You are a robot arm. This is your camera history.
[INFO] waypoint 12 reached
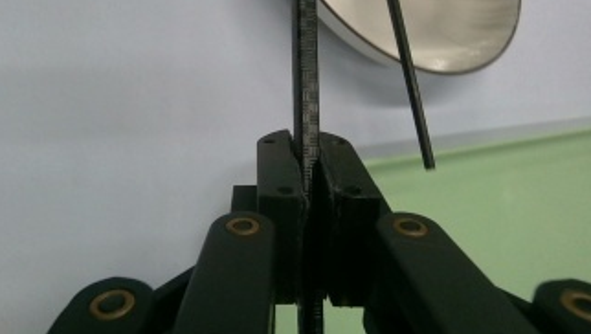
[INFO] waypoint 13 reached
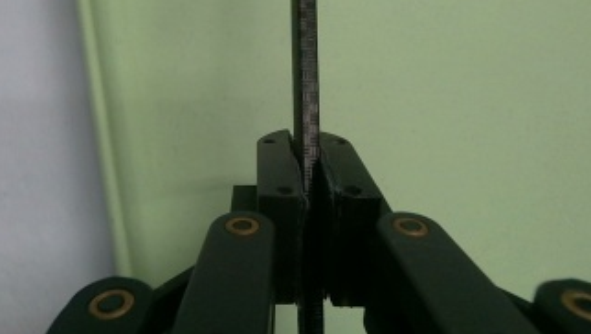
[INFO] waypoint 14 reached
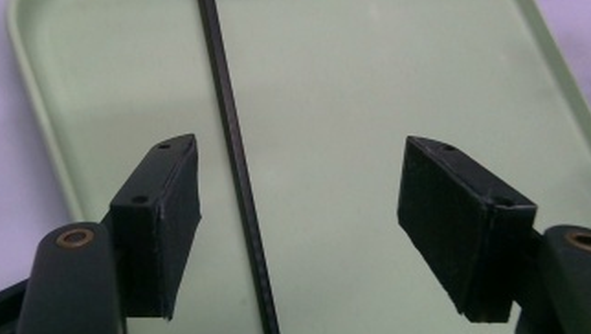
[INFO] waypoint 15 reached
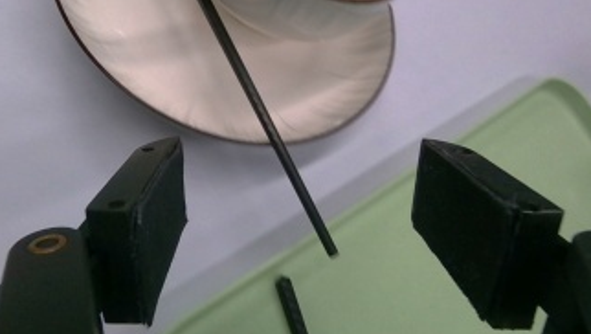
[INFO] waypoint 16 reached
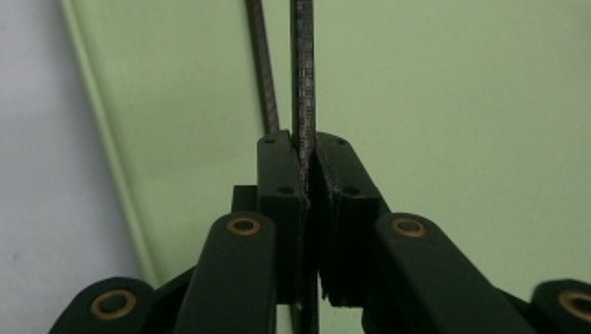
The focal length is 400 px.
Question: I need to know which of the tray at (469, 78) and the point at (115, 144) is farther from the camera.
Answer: tray at (469, 78)

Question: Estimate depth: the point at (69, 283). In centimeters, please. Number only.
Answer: 11.7

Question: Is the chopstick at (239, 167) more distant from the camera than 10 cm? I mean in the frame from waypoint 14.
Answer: yes

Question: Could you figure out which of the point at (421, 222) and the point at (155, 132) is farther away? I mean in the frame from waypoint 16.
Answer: point at (155, 132)

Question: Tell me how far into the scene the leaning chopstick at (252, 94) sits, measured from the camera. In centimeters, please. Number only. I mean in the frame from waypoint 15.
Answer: 17.5

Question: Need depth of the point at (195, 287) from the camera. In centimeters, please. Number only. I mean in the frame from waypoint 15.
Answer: 17.4

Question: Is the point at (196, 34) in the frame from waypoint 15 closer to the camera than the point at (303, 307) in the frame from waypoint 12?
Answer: no

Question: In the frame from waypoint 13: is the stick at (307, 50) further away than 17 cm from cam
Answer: no

